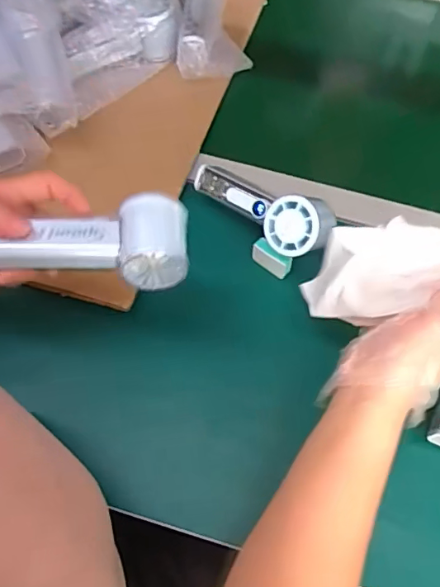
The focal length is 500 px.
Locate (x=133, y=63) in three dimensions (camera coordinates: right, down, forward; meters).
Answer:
(-0.103, -0.276, 0.628)

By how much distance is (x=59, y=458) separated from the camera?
0.35m

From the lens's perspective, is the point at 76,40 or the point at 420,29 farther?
the point at 420,29

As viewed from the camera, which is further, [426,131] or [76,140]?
[426,131]

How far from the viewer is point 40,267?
15.51 inches

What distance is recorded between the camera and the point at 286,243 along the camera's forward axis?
0.48m

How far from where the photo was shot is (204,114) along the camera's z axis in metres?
0.68

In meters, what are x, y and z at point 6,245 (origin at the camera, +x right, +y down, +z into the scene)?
(-0.158, -0.035, 0.383)

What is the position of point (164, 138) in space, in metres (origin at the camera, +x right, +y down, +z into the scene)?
(-0.076, -0.216, 0.718)

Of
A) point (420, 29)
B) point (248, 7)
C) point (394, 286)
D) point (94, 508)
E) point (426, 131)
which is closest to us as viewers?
point (94, 508)

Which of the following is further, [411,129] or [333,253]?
[411,129]

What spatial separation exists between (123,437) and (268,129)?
2.272 feet

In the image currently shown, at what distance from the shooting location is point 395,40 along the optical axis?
93.4 cm

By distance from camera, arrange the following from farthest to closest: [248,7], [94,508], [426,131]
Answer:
[426,131] > [248,7] > [94,508]

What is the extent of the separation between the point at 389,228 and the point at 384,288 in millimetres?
49

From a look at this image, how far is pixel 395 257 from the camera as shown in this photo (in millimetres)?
394

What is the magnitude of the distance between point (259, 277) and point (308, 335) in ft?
0.27

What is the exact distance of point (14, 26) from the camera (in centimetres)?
56.2

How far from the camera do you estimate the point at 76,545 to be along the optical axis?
0.29 metres

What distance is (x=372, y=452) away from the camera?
0.33 m

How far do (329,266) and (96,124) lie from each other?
421mm

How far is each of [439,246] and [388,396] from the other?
0.425 feet

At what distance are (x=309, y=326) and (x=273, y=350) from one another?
4.2cm
